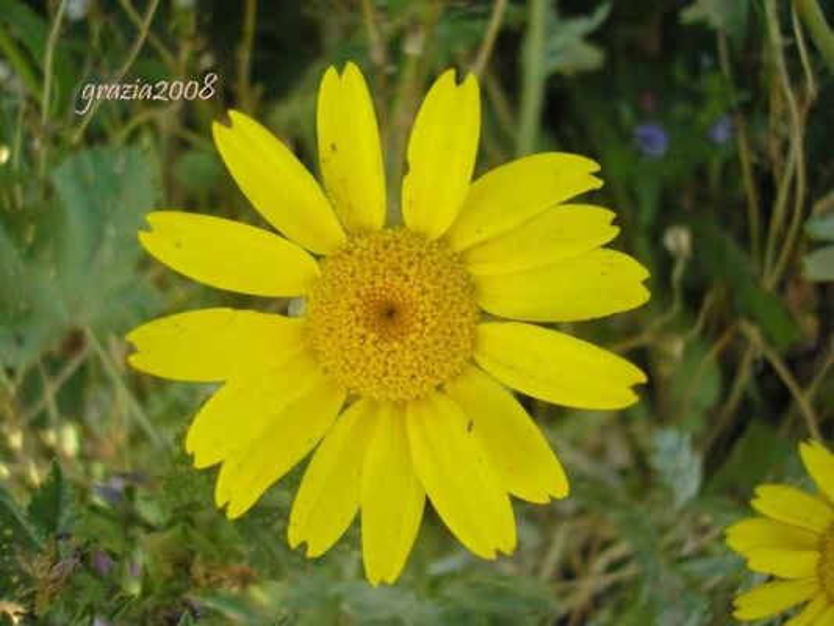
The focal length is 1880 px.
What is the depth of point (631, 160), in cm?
25.6
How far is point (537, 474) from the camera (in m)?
0.193
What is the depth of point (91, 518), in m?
0.206
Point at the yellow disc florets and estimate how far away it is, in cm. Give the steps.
Location: (391, 315)
Edge pixels: (390, 399), (395, 229)
Size in the image = √((395 - 390)² + (399 - 229)²) = 170 px
Actual size ≈ 1.8 cm
Depth = focal length · actual size / size in the image = 1880 · 1.8 / 170 = 19.9 cm
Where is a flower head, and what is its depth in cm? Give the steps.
Location: (391, 327)
Edge pixels: (190, 431), (612, 215)
Size in the image = √((612 - 190)² + (431 - 215)²) = 474 px
Actual size ≈ 4.9 cm
Depth = focal length · actual size / size in the image = 1880 · 4.9 / 474 = 19.4 cm
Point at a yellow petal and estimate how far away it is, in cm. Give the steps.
Location: (388, 498)
Edge pixels: (387, 581), (391, 406)
Size in the image = √((391 - 387)² + (581 - 406)²) = 175 px
Actual size ≈ 1.8 cm
Depth = focal length · actual size / size in the image = 1880 · 1.8 / 175 = 19.3 cm
